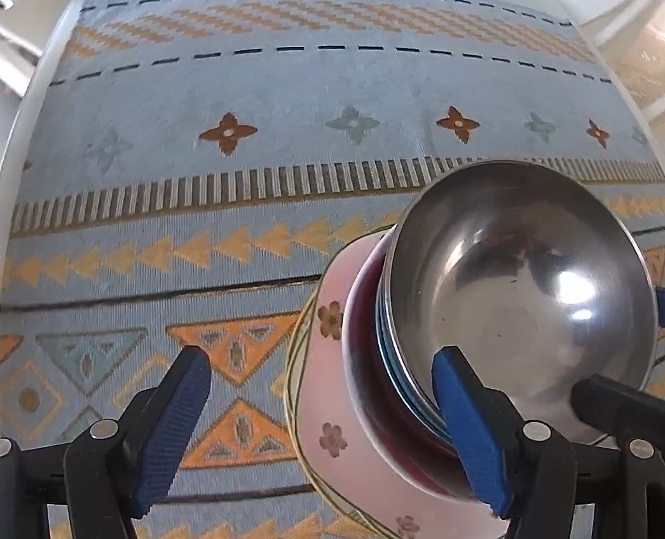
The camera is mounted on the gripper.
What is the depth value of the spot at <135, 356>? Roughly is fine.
21 centimetres
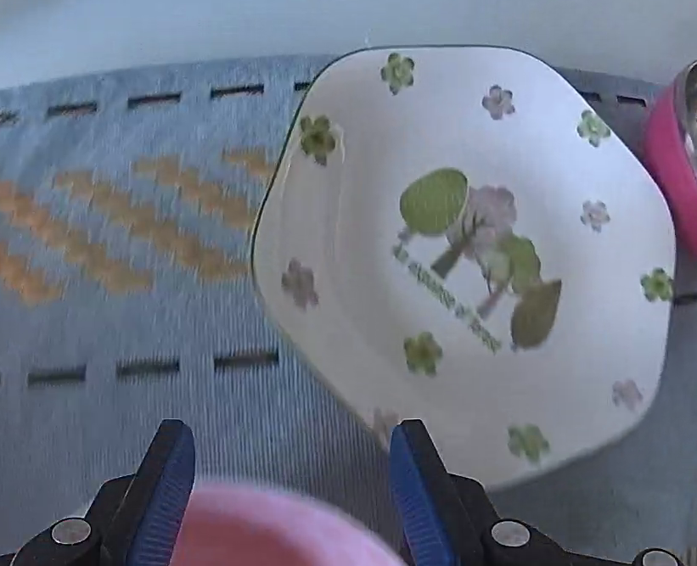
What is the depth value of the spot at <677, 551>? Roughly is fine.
20 centimetres
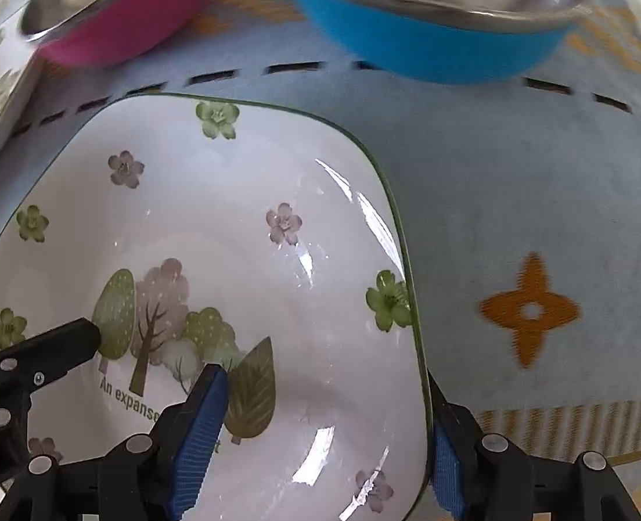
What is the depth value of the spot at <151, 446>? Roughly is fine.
7 centimetres
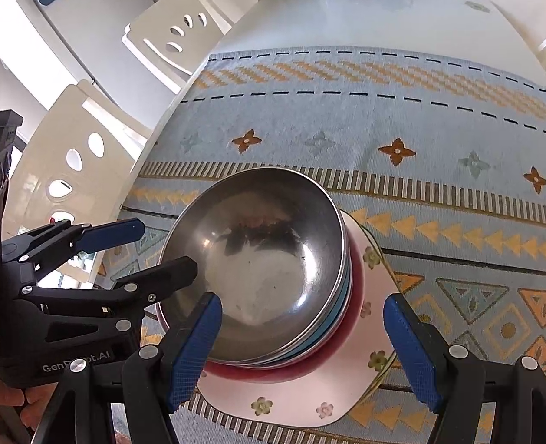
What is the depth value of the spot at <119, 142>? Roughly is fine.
48 centimetres
